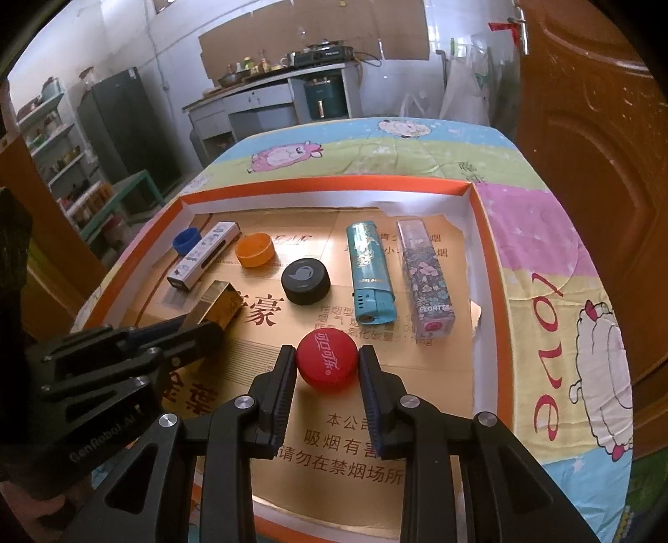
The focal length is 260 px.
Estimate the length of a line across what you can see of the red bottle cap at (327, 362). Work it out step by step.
Actual span ≈ 3.1 cm
Edges: (327, 327), (327, 392)
Apparent span = 392 − 327 = 65 px
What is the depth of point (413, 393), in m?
0.11
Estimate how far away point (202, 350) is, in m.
0.13
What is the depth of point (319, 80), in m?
1.20
